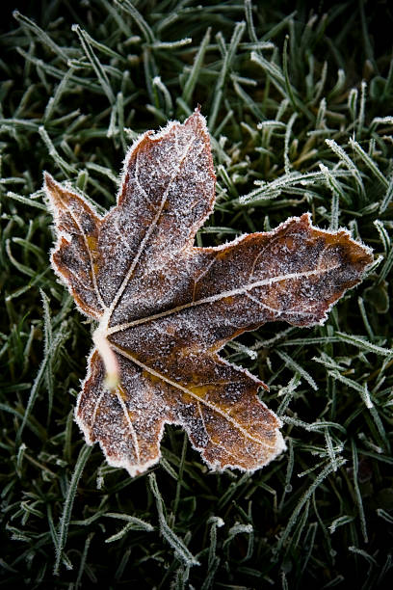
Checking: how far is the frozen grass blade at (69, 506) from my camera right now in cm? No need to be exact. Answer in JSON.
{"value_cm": 22}
